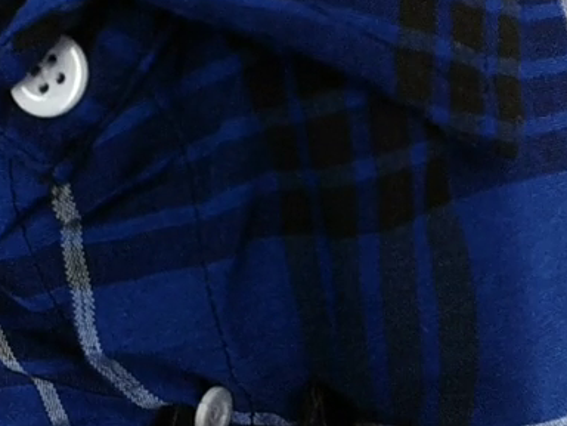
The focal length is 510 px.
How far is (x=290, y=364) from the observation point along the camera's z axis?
9.0 cm

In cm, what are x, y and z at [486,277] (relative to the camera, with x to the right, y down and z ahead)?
(3.4, 1.1, 8.0)

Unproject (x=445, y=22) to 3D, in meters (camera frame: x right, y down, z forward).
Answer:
(0.026, -0.030, 0.075)

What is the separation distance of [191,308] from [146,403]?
2.2 cm

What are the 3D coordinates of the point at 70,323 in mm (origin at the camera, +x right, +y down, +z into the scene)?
(-39, 21, 88)

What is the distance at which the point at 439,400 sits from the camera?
0.275 ft

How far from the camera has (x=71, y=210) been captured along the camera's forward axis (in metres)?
0.08

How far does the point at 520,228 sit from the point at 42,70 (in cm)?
8.2

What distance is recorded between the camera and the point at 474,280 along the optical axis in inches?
3.18

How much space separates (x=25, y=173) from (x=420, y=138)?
0.220 ft

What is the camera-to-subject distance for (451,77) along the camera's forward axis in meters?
0.08

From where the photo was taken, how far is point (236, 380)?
90 millimetres

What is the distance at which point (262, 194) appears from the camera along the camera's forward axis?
8.7 centimetres

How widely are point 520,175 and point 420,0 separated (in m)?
0.03

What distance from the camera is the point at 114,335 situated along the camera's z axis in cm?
8.7

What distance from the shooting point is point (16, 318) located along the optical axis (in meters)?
0.09

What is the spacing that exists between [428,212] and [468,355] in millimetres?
26
